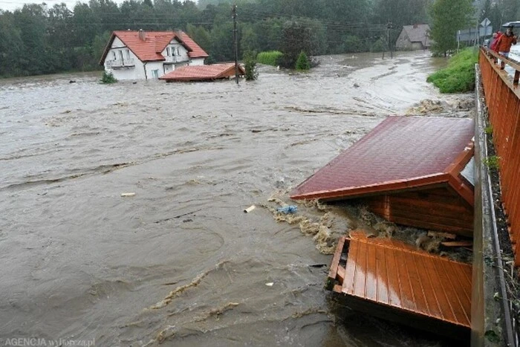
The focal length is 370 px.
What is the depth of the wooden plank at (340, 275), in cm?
414.3
